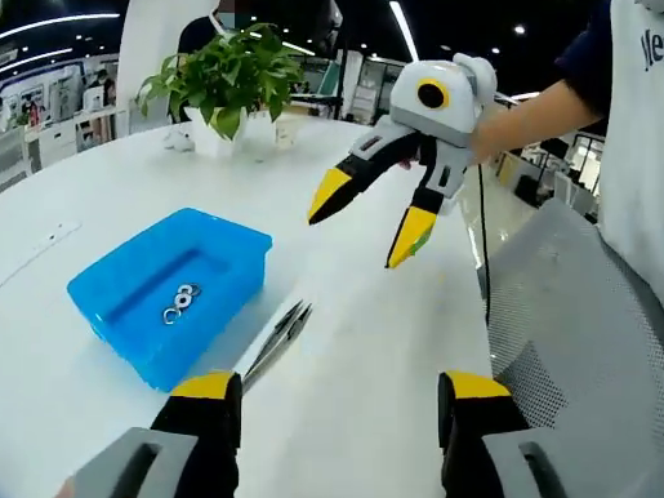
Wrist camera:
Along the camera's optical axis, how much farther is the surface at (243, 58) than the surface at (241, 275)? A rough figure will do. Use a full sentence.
The distance from the camera to the surface at (243, 58) exceeds that to the surface at (241, 275) by 218 millimetres.
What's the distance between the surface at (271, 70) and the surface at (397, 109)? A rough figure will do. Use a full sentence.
Going straight from the surface at (271, 70) to the surface at (397, 109) covers 443 millimetres.
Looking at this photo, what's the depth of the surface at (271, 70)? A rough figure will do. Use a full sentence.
The range from the camera to the surface at (271, 70) is 504 millimetres.
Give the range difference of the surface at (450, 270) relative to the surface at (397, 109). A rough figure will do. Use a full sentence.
From the camera, the surface at (450, 270) is more distant than the surface at (397, 109) by 138 millimetres.
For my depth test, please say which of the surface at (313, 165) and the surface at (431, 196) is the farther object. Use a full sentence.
Out of the surface at (313, 165) and the surface at (431, 196), the one further from the camera is the surface at (313, 165).
